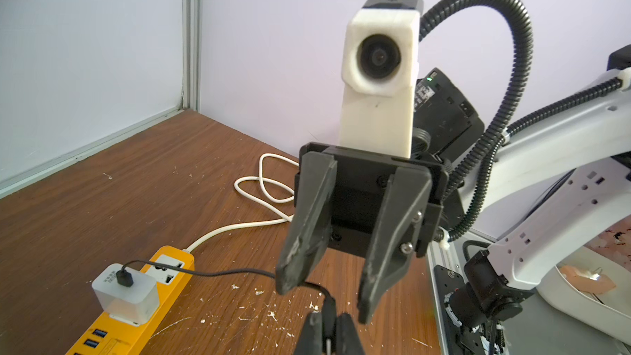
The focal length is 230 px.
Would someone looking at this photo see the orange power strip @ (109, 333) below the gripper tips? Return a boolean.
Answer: true
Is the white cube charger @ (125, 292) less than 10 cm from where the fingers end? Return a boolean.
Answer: false
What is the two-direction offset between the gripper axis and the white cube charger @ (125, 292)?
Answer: 20.3 cm to the left and 11.0 cm down
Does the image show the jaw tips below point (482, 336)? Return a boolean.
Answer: false
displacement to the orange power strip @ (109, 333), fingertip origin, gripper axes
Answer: 23.0 cm to the left, 15.5 cm down and 9.2 cm forward
